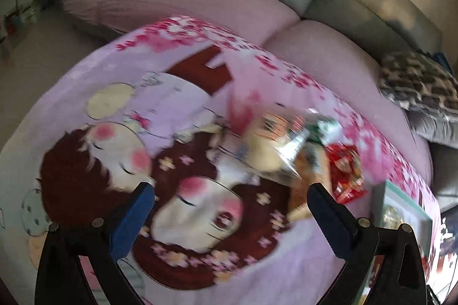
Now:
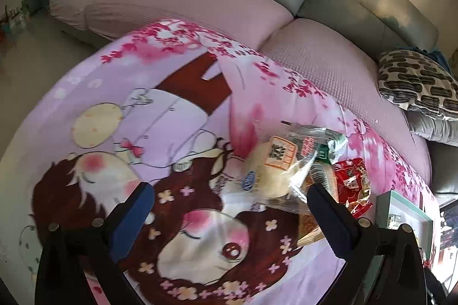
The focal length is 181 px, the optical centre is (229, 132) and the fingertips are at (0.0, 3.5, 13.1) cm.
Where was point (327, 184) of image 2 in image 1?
[318, 162]
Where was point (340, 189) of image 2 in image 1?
[332, 171]
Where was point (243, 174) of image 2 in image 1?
[239, 149]
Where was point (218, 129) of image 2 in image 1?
[218, 108]
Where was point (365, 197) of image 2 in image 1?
[357, 180]
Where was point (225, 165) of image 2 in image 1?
[222, 139]
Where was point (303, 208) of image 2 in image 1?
[294, 182]
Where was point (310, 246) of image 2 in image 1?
[301, 224]
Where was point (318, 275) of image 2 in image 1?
[310, 258]
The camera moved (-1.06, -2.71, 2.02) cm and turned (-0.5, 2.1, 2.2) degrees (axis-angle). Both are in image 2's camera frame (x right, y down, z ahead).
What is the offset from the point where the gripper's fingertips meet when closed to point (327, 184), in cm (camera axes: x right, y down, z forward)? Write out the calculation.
Same point in image 1: (318, 162)
Lens distortion: too large to triangulate
Depth by eye ≈ 16.7 cm
Right of the camera ≈ 10.5 cm
Down from the camera ≈ 5.5 cm
Offset = (right, down, depth) - fingertips = (10.5, 5.5, 16.7) - (0.0, 3.5, 13.1) = (10.5, 2.0, 3.6) cm
Between the fingers? no
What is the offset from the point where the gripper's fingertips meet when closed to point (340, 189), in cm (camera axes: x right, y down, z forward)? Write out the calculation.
Same point in image 1: (332, 171)
Lens distortion: too large to triangulate
Depth by eye ≈ 18.2 cm
Right of the camera ≈ 13.5 cm
Down from the camera ≈ 6.9 cm
Offset = (right, down, depth) - fingertips = (13.5, 6.9, 18.2) - (0.0, 3.5, 13.1) = (13.5, 3.4, 5.1) cm
Between the fingers? no
